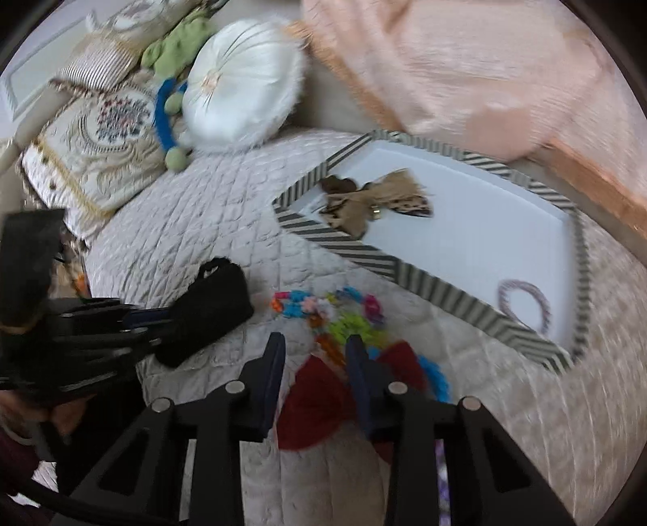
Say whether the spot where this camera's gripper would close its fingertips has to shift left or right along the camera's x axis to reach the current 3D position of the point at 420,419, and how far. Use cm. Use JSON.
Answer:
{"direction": "right", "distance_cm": 3.1}

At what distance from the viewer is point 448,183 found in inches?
10.73

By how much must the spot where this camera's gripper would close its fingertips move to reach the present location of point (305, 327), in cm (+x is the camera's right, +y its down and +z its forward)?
(-0.7, 0.5, 7.3)

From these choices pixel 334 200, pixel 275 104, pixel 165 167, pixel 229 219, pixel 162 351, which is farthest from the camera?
pixel 165 167

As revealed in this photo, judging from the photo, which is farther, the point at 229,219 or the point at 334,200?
the point at 229,219

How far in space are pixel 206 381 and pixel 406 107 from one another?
0.459 m

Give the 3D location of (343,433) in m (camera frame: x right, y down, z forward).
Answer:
(0.021, 0.106, 0.142)

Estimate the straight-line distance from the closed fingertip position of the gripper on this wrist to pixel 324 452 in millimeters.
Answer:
82

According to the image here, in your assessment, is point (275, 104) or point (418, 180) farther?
point (275, 104)

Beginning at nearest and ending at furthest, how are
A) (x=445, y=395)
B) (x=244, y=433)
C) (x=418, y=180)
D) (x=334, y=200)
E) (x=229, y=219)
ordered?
(x=244, y=433)
(x=445, y=395)
(x=334, y=200)
(x=418, y=180)
(x=229, y=219)

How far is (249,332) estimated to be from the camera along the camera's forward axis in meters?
0.208

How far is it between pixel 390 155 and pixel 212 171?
0.347 meters

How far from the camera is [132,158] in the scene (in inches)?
18.55

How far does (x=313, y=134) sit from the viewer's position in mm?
475

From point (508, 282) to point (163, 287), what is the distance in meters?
0.381

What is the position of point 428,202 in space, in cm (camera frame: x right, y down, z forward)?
(13.4, -8.6, 25.5)

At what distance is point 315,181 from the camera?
0.950 feet

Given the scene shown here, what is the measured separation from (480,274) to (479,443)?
0.610ft

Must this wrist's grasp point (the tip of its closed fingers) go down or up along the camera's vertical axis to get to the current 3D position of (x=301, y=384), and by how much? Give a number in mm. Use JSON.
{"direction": "down", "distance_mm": 37}

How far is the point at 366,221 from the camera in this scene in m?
0.240

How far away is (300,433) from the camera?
13.5cm

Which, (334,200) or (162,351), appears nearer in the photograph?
(162,351)

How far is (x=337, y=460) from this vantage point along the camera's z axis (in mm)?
131

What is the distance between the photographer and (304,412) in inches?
5.68

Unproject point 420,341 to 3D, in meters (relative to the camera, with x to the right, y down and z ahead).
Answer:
(0.084, 0.050, 0.175)

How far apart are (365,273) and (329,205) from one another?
72 millimetres

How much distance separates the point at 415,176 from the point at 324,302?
0.722 ft
